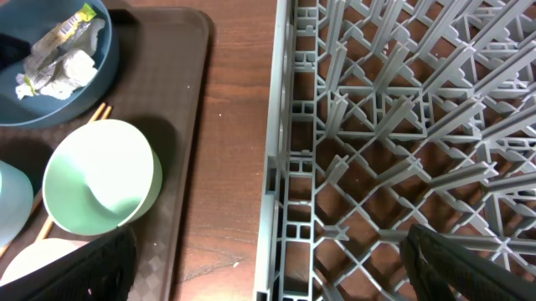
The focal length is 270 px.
[request] My fingers vs the brown tray at column 153, row 95: how far apart, left to right? A rough figure will do.
[reply] The left/right gap between the gripper fingers and the brown tray at column 153, row 95 measures 0.15 metres to the left.
[request] After going 0.1 metres forward, am I still short of the brown tray at column 153, row 95? Write 1 for yes and 0 for no.
[reply] 1
